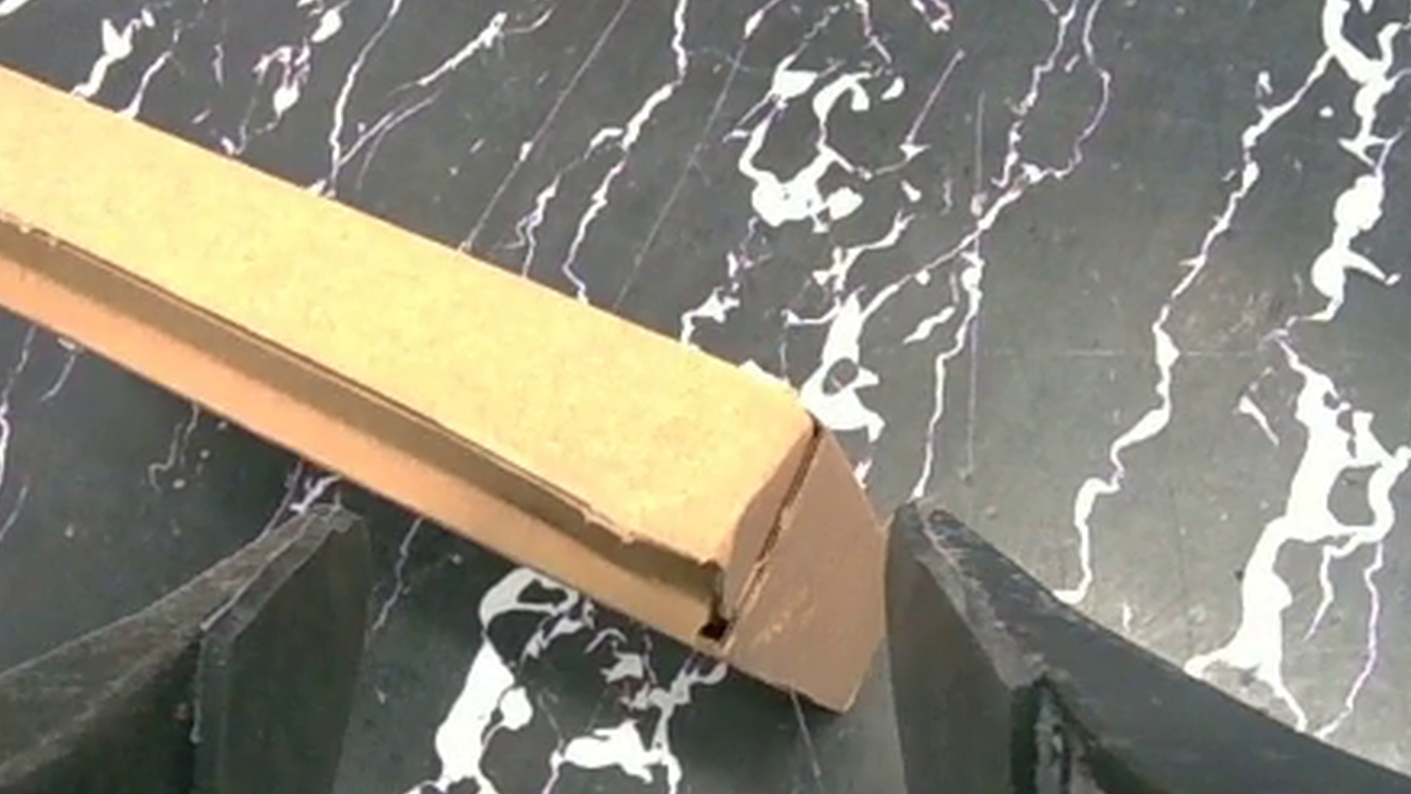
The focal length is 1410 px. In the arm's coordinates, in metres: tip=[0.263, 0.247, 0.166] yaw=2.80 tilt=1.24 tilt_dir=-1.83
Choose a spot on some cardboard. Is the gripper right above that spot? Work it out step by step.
Cardboard: pixel (624, 463)
Spot straight below the gripper: (633, 553)
Error right in the image ≈ -0.001 m
Error up in the image ≈ 0.011 m
Image right, in the arm's axes = (cos(yaw), sin(yaw)) = (cos(2.80), sin(2.80)) = (-0.942, 0.335)
Image up, in the arm's axes = (-sin(yaw), cos(yaw)) = (-0.335, -0.942)
Move = error right · image right + error up · image up = -0.001 · (-0.942, 0.335) + 0.011 · (-0.335, -0.942) = (-0.003, -0.011) m
Target = tip + move = (0.263, 0.247) + (-0.003, -0.011) = (0.260, 0.236) m
Distance to move = √((-0.003)² + (-0.011)²) = 0.011 m
Lined up (within 0.02 m)? 0.011 < 0.02, so yes
